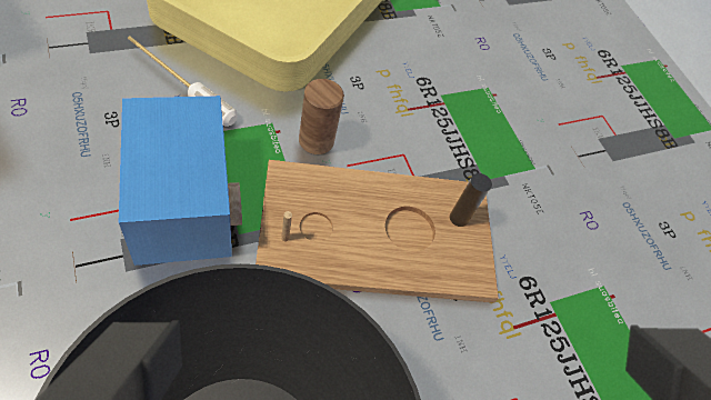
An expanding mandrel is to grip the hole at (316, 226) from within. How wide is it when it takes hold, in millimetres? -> About 25 mm.
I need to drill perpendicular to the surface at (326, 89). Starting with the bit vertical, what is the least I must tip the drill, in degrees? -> About 0 deg.
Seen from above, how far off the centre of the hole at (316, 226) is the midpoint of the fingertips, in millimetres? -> About 175 mm.
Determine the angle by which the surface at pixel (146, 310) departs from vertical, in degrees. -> About 18 deg.
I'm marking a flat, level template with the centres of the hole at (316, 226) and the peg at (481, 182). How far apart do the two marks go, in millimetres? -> About 115 mm.
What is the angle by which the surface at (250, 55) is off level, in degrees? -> About 89 deg.
